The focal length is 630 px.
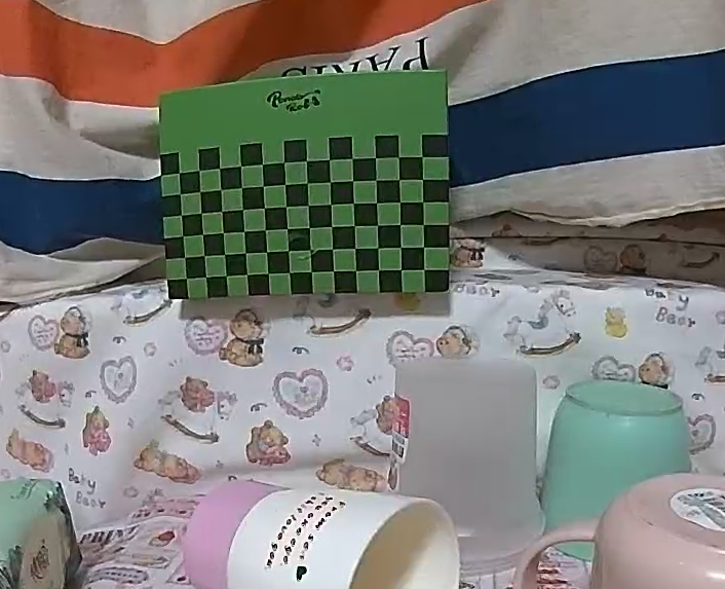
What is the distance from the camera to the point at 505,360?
1.198 ft

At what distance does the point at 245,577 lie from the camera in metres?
0.23

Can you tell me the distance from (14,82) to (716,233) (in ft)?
1.86

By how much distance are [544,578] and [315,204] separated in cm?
24.7

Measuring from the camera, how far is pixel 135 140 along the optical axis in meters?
0.45

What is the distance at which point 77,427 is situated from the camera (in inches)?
16.74

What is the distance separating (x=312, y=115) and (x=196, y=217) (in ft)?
0.30

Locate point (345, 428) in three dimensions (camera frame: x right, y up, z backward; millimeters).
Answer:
(-11, -85, -398)

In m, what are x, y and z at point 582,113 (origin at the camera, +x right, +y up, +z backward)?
(0.146, 0.128, -0.401)

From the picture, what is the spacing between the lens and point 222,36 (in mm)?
434

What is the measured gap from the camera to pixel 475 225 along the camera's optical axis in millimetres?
493

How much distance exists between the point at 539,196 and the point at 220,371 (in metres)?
0.25

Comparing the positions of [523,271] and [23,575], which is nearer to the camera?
[23,575]

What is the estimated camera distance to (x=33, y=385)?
42.6cm

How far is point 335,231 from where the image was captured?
370 millimetres

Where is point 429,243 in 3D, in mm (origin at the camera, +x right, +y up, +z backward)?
(39, 30, -366)

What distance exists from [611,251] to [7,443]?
0.51 metres

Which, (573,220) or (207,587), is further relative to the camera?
(573,220)

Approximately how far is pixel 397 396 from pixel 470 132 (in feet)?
0.76

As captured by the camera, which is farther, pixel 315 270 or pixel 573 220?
pixel 573 220

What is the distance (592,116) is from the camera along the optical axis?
1.309 ft

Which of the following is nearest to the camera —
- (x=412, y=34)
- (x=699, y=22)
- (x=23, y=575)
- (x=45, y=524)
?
(x=23, y=575)

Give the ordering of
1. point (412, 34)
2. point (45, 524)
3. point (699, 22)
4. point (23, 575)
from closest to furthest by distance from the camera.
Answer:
1. point (23, 575)
2. point (45, 524)
3. point (699, 22)
4. point (412, 34)
